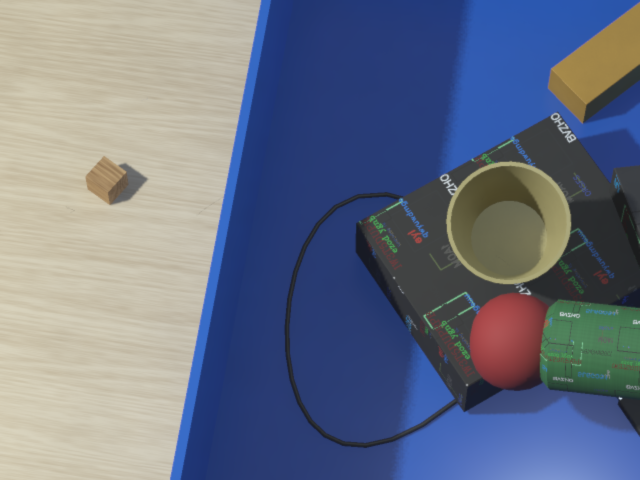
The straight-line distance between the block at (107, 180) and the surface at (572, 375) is 0.44 m.
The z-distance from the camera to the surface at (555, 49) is 2.13 m.
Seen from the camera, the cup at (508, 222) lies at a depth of 1.98 m.
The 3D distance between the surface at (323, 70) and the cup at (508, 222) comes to 0.24 m.
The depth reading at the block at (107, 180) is 2.05 m.
